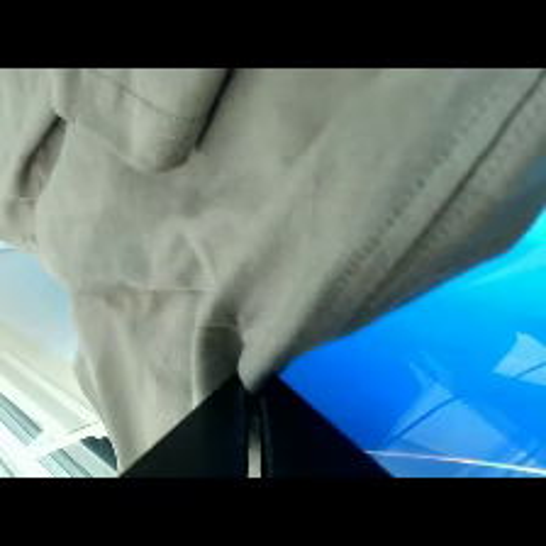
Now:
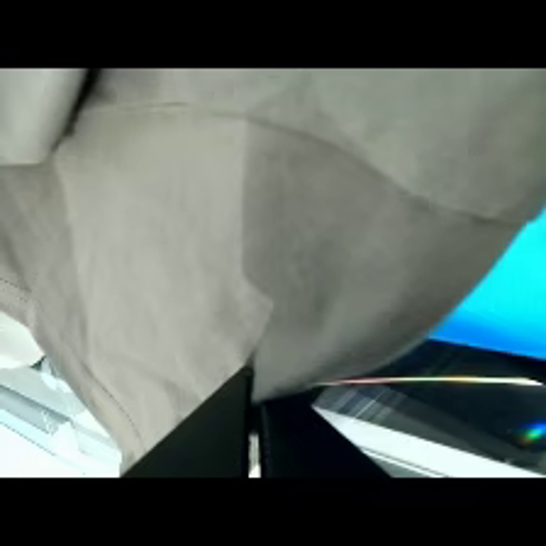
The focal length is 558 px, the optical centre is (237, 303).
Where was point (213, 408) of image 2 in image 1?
on the gripper
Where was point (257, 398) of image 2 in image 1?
on the gripper
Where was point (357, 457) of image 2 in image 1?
on the gripper
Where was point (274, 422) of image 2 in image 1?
on the gripper
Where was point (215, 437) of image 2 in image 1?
on the gripper
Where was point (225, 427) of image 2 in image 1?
on the gripper
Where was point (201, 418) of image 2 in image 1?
on the gripper
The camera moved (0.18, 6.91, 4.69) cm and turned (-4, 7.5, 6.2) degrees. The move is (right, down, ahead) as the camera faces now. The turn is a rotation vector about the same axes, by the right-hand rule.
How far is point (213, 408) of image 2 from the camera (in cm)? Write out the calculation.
Same point in image 1: it moves with the camera, so can't triangulate
Depth ≈ 13.2 cm
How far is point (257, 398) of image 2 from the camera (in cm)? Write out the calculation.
Same point in image 1: it moves with the camera, so can't triangulate
Depth ≈ 14.2 cm
